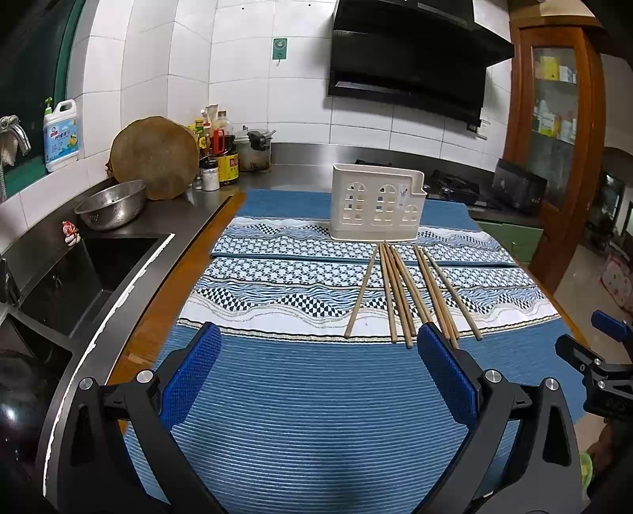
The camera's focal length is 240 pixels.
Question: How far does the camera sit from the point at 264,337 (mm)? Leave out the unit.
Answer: 279

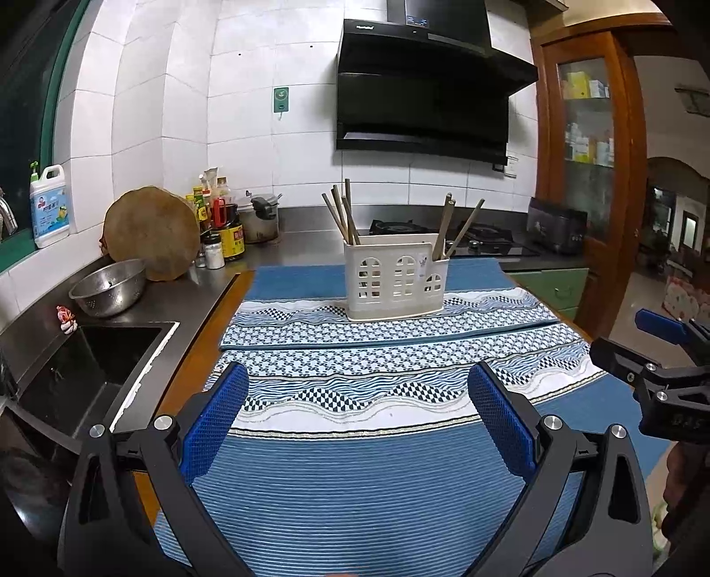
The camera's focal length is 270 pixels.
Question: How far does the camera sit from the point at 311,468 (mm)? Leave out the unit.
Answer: 236

